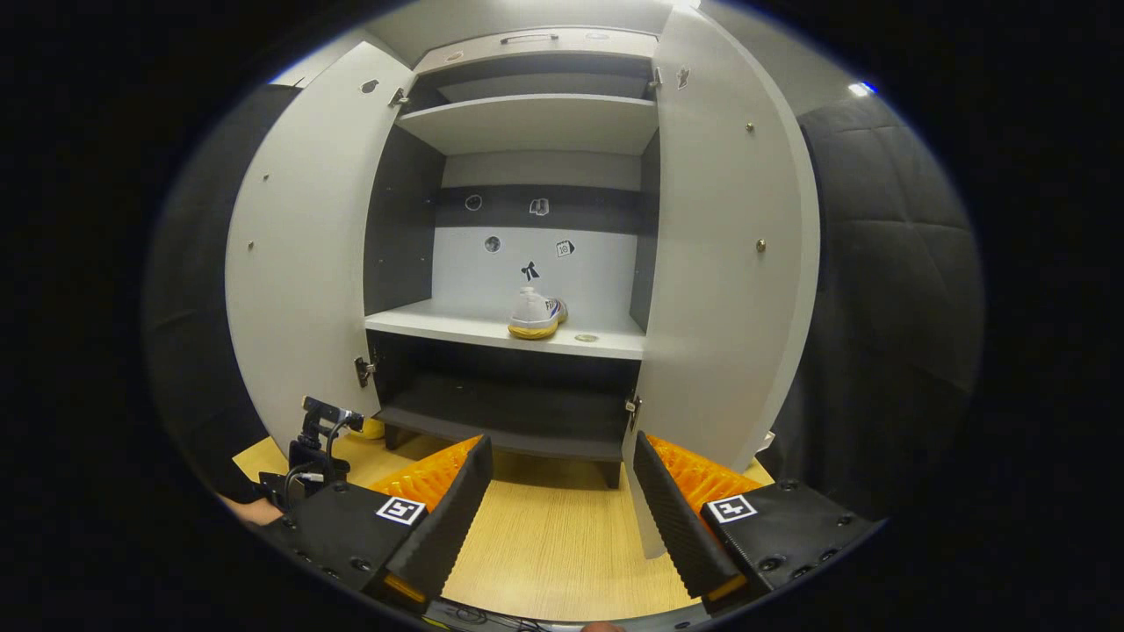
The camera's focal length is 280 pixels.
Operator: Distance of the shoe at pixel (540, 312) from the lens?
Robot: Maybe 377 mm.
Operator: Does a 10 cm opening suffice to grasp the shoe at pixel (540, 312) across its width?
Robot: yes
